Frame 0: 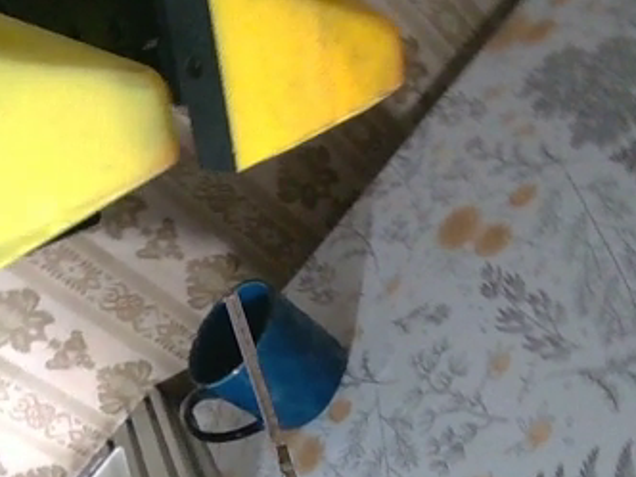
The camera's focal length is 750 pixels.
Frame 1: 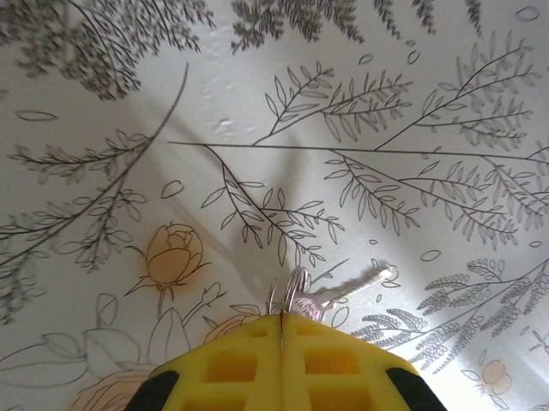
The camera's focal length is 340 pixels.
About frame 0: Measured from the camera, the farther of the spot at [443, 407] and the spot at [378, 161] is the spot at [378, 161].
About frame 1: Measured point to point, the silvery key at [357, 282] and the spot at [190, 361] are 0.066 meters apart.
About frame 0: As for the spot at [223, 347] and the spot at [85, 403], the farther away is the spot at [85, 403].
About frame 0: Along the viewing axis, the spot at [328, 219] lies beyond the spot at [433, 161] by 0.139 meters.
